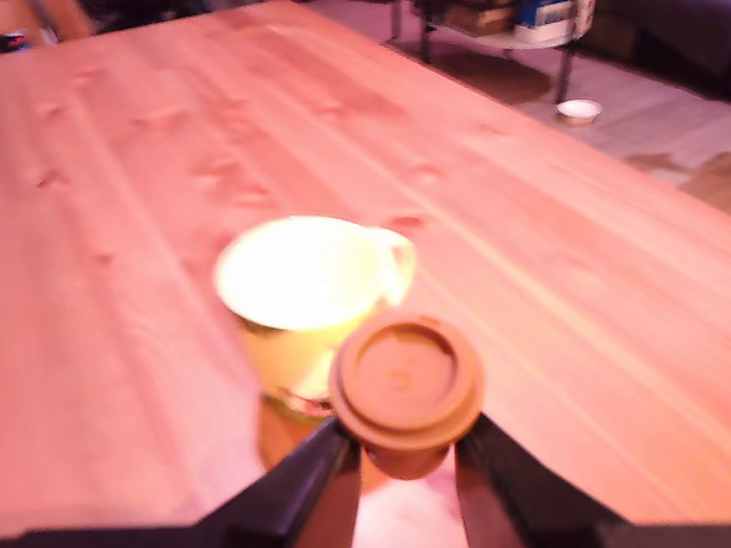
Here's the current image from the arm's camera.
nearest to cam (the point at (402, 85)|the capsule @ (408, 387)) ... capsule @ (408, 387)
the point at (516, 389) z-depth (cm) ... 30.6
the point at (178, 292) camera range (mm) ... 385
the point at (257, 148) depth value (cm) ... 54.2
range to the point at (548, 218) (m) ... 0.429
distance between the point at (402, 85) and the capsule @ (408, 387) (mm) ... 597
